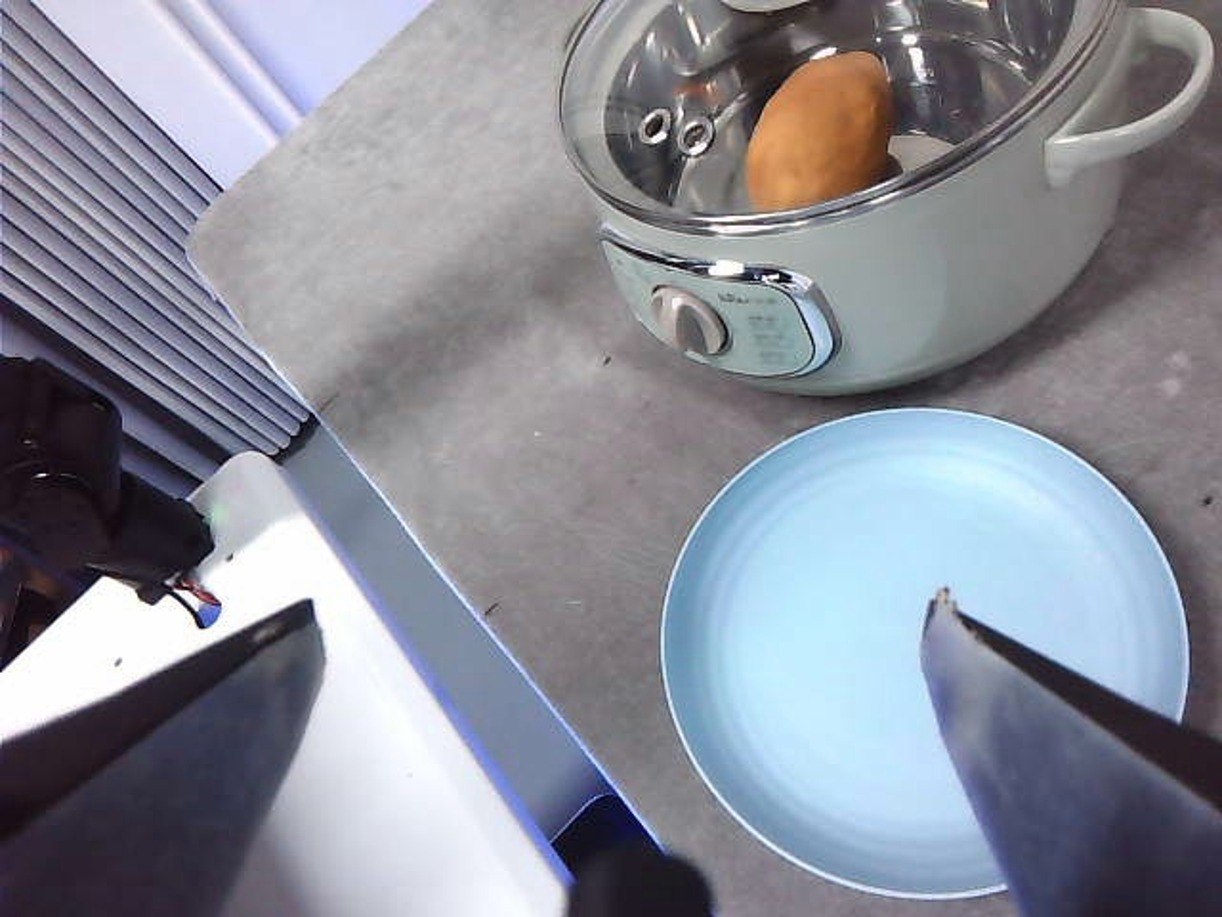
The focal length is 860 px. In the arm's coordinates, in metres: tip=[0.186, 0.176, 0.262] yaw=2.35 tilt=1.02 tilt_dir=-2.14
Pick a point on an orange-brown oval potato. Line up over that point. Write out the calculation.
Orange-brown oval potato: at (816, 148)
Where the gripper would land: (833, 877)
Offset right in the image: about 0.041 m
Offset up in the image: about 0.276 m
Image right, in the arm's axes = (cos(yaw), sin(yaw)) = (cos(2.35), sin(2.35)) = (-0.703, 0.711)
Image up, in the arm's axes = (-sin(yaw), cos(yaw)) = (-0.711, -0.703)
Move = offset right * image right + offset up * image up = 0.041 * (-0.703, 0.711) + 0.276 * (-0.711, -0.703) = (-0.225, -0.165) m
Target = tip + move = (0.186, 0.176) + (-0.225, -0.165) = (-0.039, 0.011) m
Length of the move = sqrt((-0.225)^2 + (-0.165)^2) = 0.279 m
Lined up to begin with (within 0.02 m)? 0.279 >= 0.02, so no
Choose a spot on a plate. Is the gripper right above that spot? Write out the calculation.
Plate: at (812, 564)
Where the gripper would land: (833, 877)
Offset right in the image: about 0.007 m, after correcting for the viewing angle (in raw pixels, the point is left of the landing spot)
Offset up in the image: about 0.128 m
Image right, in the arm's axes = (cos(yaw), sin(yaw)) = (cos(2.35), sin(2.35)) = (-0.703, 0.711)
Image up, in the arm's axes = (-sin(yaw), cos(yaw)) = (-0.711, -0.703)
Move = offset right * image right + offset up * image up = 0.007 * (-0.703, 0.711) + 0.128 * (-0.711, -0.703) = (-0.096, -0.085) m
Target = tip + move = (0.186, 0.176) + (-0.096, -0.085) = (0.090, 0.091) m
Length of the move = sqrt((-0.096)^2 + (-0.085)^2) = 0.128 m
Lined up (within 0.02 m)? 0.128 >= 0.02, so no
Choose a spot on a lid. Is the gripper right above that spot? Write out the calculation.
Lid: at (669, 85)
Where the gripper would land: (833, 877)
Offset right in the image: about -0.025 m
Offset up in the image: about 0.355 m
Image right, in the arm's axes = (cos(yaw), sin(yaw)) = (cos(2.35), sin(2.35)) = (-0.703, 0.711)
Image up, in the arm's axes = (-sin(yaw), cos(yaw)) = (-0.711, -0.703)
Move = offset right * image right + offset up * image up = -0.025 * (-0.703, 0.711) + 0.355 * (-0.711, -0.703) = (-0.235, -0.267) m
Target = tip + move = (0.186, 0.176) + (-0.235, -0.267) = (-0.049, -0.091) m
Length of the move = sqrt((-0.235)^2 + (-0.267)^2) = 0.356 m
Lined up (within 0.02 m)? 0.356 >= 0.02, so no
